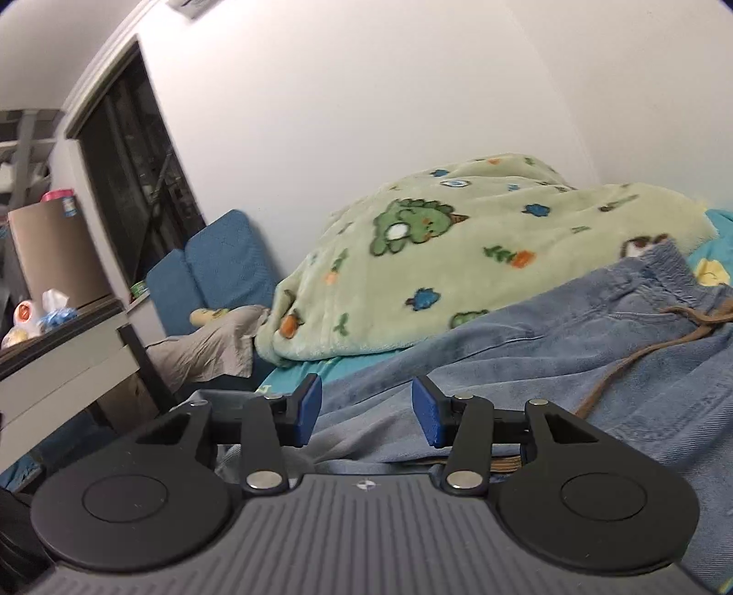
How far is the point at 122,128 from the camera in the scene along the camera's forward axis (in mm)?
1391

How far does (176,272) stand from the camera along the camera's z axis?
128.6 centimetres

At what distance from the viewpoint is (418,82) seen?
0.976 meters

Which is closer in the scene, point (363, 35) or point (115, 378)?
point (115, 378)

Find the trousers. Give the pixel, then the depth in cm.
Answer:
(550, 366), 26.8 cm

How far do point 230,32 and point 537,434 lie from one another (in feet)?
5.345

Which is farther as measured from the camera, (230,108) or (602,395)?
(230,108)

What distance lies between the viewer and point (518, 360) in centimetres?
30.6

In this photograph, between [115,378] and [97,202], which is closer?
[115,378]

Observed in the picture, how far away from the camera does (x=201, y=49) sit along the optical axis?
1076 millimetres

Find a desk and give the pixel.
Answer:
(69, 357)

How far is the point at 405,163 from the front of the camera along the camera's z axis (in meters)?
1.074

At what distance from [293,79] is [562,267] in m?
1.142

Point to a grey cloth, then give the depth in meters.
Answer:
(206, 353), 0.909 meters

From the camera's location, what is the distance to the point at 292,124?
1117 mm

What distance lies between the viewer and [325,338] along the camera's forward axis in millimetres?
616

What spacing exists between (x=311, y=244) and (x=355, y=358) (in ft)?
2.420

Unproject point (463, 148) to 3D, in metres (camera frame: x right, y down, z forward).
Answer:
(0.317, -0.493, 1.015)

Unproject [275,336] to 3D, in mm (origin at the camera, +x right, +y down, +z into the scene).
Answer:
(-186, 76, 679)

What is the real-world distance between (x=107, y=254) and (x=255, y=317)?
4.494 feet
